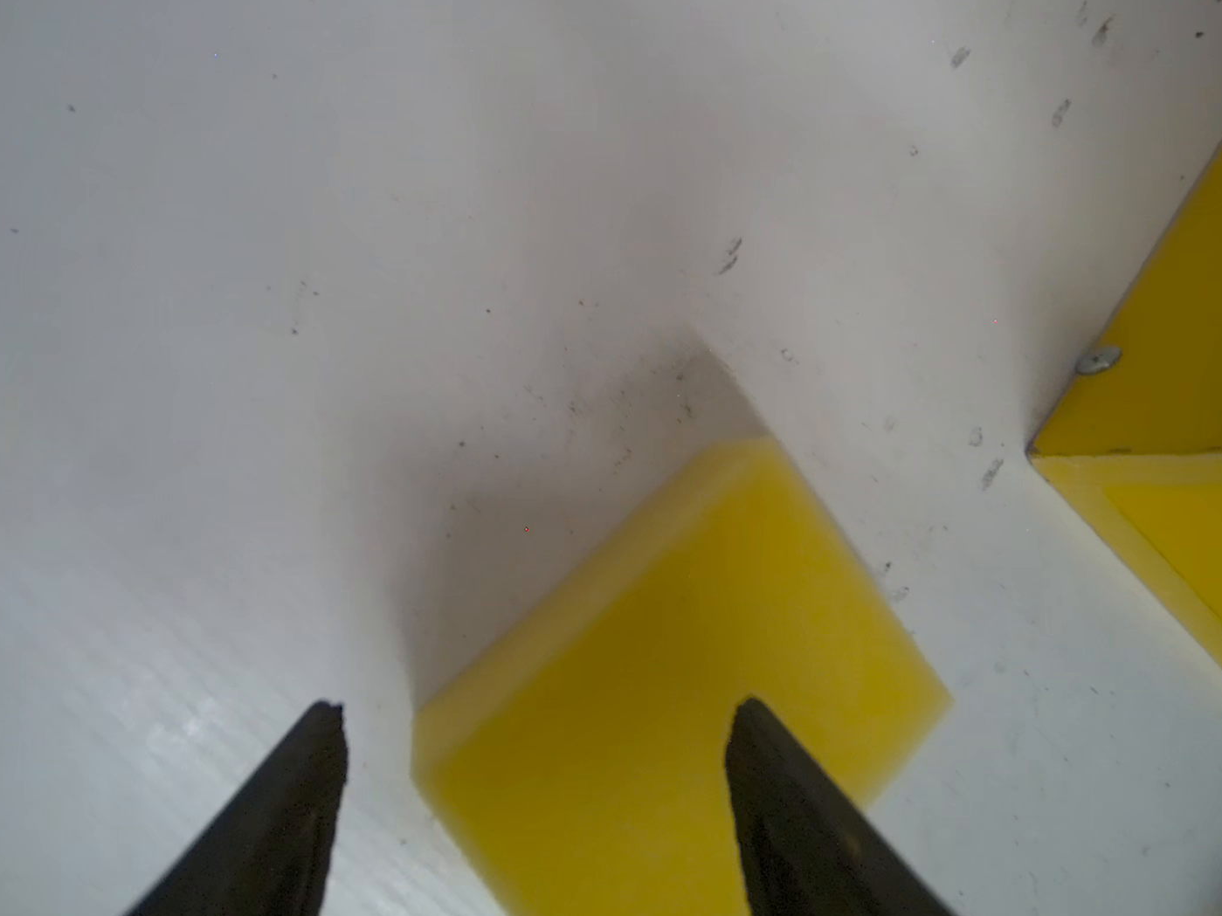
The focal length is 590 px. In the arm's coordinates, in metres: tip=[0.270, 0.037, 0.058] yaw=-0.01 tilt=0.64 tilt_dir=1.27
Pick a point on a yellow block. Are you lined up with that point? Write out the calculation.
Yellow block: pixel (1209, 449)
Where the gripper would land if it went straight down: (491, 643)
Error right in the image ≈ 0.159 m
Error up in the image ≈ 0.042 m
Image right, in the arm's axes = (cos(yaw), sin(yaw)) = (cos(-0.01), sin(-0.01)) = (1.000, -0.010)
Image up, in the arm's axes = (-sin(yaw), cos(yaw)) = (0.010, 1.000)
Move = error right * image right + error up * image up = 0.159 * (1.000, -0.010) + 0.042 * (0.010, 1.000) = (0.159, 0.040) m
New position = tip + move = (0.270, 0.037) + (0.159, 0.040) = (0.429, 0.077) m
Length of the move = sqrt(0.159^2 + 0.040^2) = 0.164 m
Lined up (within 0.02 m)? 0.164 >= 0.02, so no
